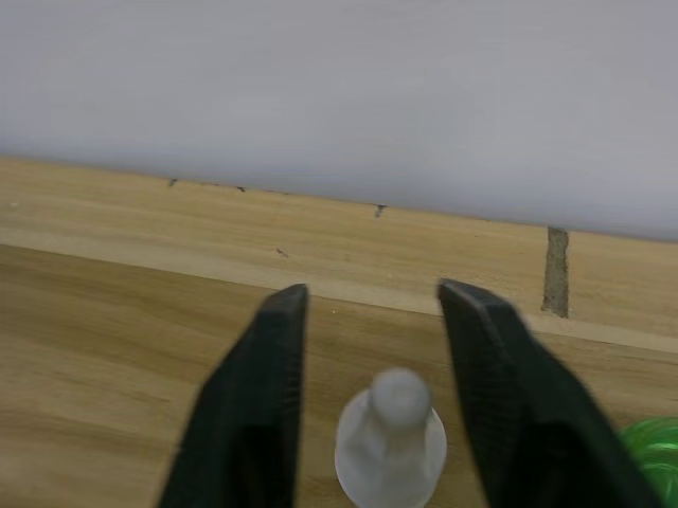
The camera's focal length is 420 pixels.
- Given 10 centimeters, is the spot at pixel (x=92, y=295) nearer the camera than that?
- no
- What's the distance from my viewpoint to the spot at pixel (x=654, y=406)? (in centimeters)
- 12.7 centimeters
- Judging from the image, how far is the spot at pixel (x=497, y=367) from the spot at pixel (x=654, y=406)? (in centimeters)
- 9.8 centimeters
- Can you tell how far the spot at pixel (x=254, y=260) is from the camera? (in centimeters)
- 16.7 centimeters
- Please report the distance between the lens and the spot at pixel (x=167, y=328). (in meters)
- 0.147 meters
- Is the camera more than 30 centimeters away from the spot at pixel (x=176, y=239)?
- no
